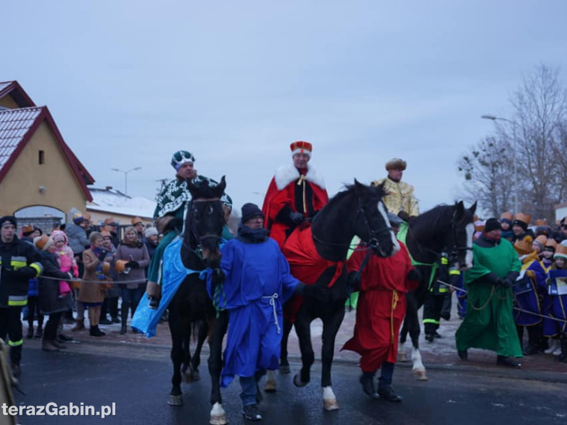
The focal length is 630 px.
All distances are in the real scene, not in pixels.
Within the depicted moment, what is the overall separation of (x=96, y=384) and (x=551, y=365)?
20.4 ft

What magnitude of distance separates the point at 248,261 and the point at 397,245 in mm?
1518

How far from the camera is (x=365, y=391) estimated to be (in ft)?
23.2

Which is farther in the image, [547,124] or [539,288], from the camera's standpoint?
[547,124]

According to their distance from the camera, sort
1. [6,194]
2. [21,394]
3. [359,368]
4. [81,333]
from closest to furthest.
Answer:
[21,394], [359,368], [81,333], [6,194]

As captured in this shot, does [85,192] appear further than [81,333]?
Yes

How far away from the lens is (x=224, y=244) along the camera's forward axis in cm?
678

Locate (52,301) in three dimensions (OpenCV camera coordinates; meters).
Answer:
(-3.75, 1.45, 10.29)

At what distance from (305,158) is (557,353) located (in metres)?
5.22

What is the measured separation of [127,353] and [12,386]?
7.43 meters

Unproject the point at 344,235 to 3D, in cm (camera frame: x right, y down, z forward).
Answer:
(65, 25, 663)

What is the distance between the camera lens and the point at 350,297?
800 centimetres

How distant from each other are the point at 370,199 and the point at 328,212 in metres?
0.52

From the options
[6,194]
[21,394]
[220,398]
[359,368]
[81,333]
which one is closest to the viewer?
[220,398]

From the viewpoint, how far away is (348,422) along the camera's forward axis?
6.18 metres

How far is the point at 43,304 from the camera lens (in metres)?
10.3

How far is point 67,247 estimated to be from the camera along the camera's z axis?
12.1 meters

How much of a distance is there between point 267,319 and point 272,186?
6.72 feet

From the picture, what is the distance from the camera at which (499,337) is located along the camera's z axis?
8.62 metres

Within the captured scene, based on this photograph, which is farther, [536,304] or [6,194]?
[6,194]

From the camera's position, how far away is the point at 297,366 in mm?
9185

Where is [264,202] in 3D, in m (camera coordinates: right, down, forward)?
(-0.23, -0.12, 7.87)

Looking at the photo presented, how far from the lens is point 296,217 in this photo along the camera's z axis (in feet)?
24.1
